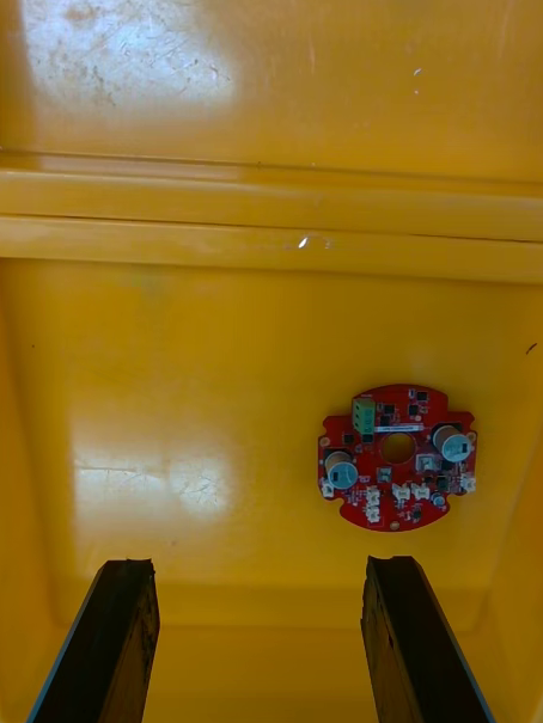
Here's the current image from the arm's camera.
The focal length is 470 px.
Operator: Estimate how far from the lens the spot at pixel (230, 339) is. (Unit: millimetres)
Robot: 249 millimetres
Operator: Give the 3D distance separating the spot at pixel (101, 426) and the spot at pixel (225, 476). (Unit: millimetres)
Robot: 78 millimetres
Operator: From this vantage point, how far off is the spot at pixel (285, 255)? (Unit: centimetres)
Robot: 17.1 centimetres
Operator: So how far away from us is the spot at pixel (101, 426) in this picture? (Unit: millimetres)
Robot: 268 millimetres
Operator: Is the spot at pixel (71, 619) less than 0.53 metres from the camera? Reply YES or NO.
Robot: YES
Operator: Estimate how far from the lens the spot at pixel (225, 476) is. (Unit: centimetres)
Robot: 28.3 centimetres
